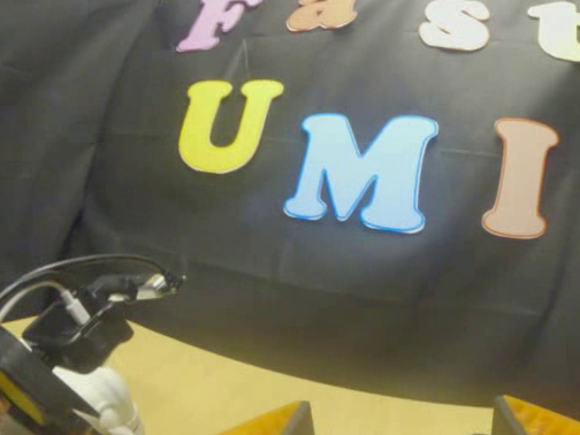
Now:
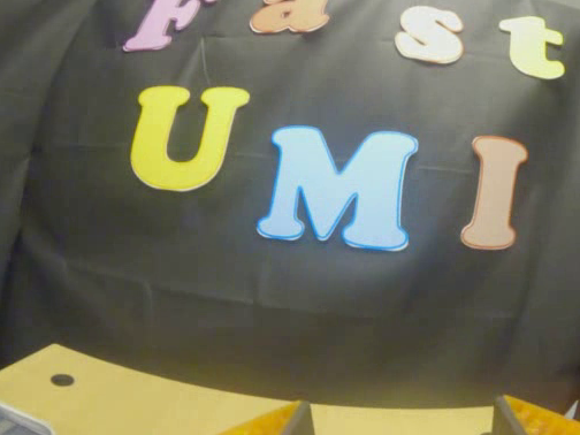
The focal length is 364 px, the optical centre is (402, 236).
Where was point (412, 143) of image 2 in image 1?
[432, 126]
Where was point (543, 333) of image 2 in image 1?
[572, 334]
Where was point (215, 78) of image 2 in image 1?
[254, 73]
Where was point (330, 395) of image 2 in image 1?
[346, 378]
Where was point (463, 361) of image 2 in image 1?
[479, 358]
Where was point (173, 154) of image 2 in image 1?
[214, 140]
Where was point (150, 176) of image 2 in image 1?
[194, 160]
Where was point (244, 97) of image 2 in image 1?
[279, 88]
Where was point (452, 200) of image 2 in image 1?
[474, 183]
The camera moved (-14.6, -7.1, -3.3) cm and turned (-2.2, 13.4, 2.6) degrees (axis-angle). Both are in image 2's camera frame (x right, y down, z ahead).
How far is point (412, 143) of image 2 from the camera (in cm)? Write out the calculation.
Same point in image 1: (432, 126)
Lens distortion: too large to triangulate
Depth: about 80.6 cm
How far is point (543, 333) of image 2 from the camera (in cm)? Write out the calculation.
Same point in image 1: (572, 334)
Lens distortion: too large to triangulate
Depth: about 84.9 cm
